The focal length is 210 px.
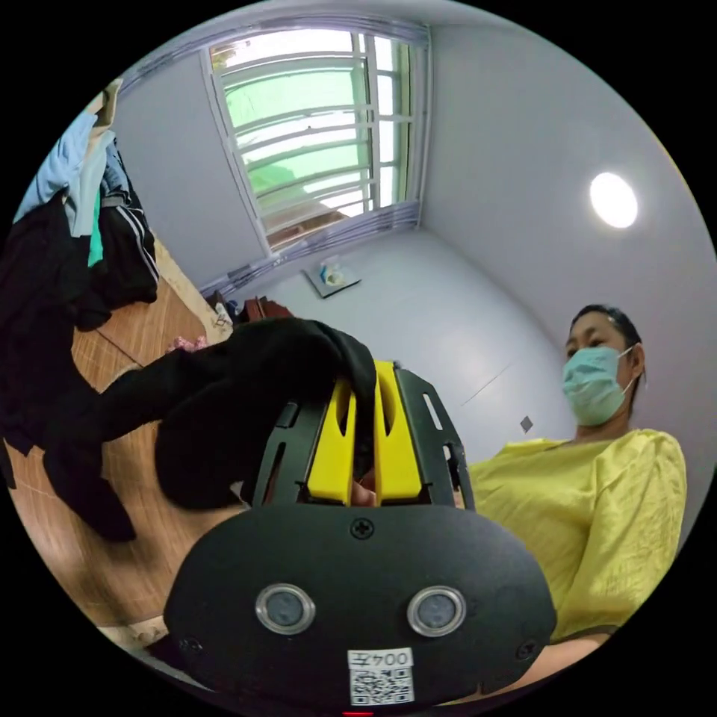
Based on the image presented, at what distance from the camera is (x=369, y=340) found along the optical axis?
7.463ft
